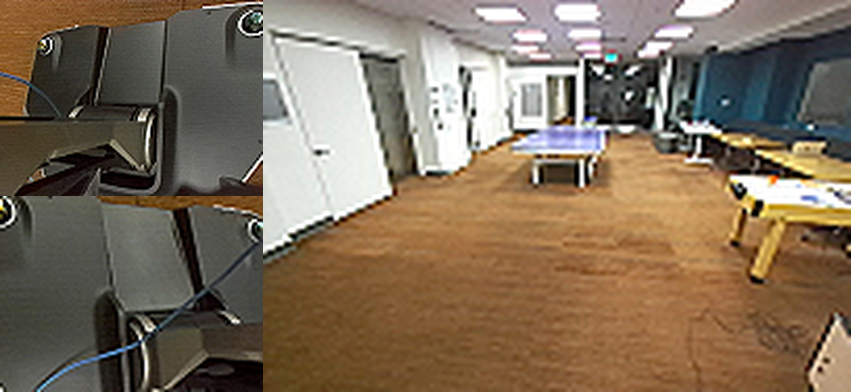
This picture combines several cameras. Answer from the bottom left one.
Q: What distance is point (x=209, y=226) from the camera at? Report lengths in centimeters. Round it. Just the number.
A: 57
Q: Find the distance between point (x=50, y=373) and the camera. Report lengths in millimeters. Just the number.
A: 381
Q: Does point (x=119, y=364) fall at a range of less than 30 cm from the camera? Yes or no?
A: No
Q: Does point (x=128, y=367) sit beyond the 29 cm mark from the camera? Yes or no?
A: Yes
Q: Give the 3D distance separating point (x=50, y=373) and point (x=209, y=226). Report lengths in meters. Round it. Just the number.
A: 0.43
